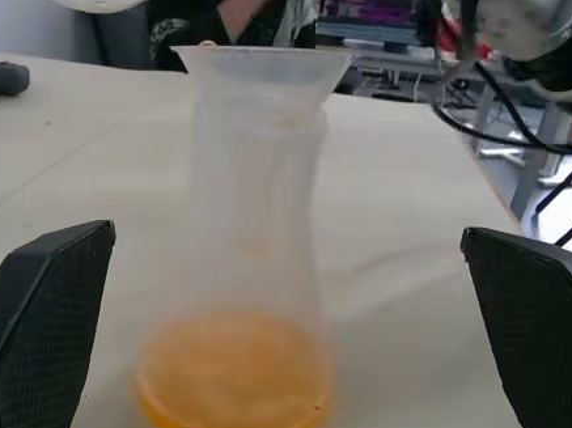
The extra depth of pixel (403, 267) over pixel (20, 285) is 26.6 cm.
In the comparison between pixel (488, 258) and pixel (346, 316), the closer to the camera is pixel (488, 258).
Of pixel (533, 261) and pixel (11, 228), the one farther from the camera is pixel (11, 228).
The distance from the camera to pixel (498, 283) is 9.2 cm.
The segment joining pixel (346, 316) and pixel (20, 285) has a length of 22.9 cm.
